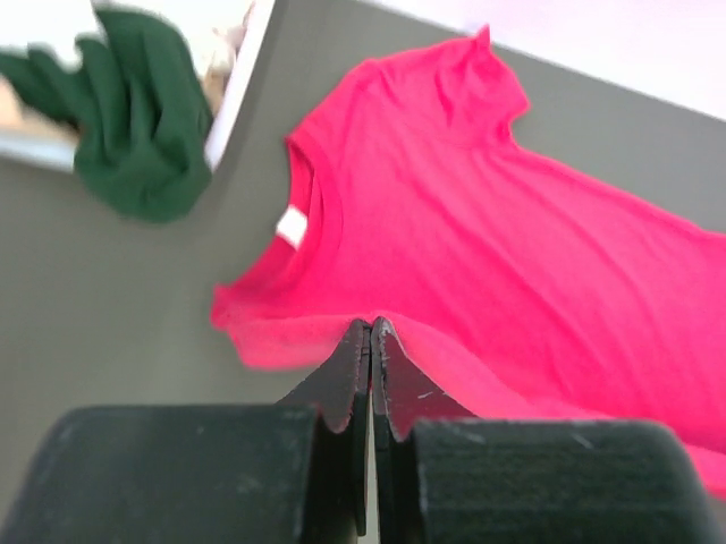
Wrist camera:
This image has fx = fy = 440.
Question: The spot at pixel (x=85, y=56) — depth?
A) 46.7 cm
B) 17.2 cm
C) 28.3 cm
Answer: C

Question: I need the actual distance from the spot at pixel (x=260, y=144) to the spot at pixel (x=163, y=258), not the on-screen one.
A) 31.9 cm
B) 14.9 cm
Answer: B

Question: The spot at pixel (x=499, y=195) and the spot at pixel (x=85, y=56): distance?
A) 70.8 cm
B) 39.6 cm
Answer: B

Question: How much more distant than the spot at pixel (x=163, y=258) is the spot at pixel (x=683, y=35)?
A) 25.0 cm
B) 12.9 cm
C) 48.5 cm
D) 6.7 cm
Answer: B

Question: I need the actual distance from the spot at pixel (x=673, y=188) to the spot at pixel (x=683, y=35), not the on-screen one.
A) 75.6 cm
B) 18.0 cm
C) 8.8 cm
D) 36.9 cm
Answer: B

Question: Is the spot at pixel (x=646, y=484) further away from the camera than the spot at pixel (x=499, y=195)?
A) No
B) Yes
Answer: A

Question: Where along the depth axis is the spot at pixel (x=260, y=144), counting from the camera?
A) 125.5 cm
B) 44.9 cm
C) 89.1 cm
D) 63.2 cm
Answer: B

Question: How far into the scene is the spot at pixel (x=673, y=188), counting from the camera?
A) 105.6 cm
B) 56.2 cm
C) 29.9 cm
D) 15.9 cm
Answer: B

